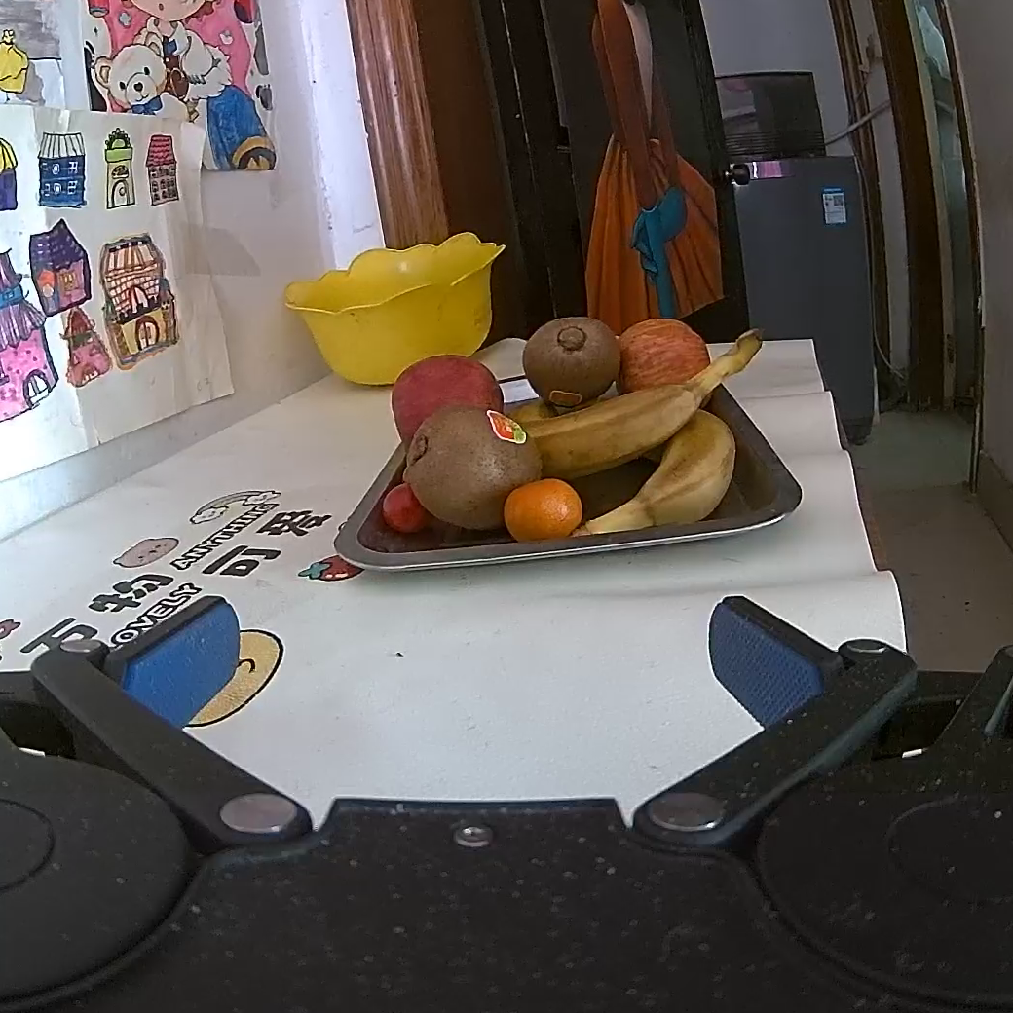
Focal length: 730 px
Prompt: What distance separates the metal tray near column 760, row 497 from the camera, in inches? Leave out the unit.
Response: 11.9

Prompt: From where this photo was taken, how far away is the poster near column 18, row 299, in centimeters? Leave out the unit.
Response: 43.3

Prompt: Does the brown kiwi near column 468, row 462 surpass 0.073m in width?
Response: no

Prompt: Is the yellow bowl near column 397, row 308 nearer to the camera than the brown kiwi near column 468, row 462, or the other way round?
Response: brown kiwi

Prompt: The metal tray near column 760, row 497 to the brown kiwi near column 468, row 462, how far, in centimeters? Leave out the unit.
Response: 13.1

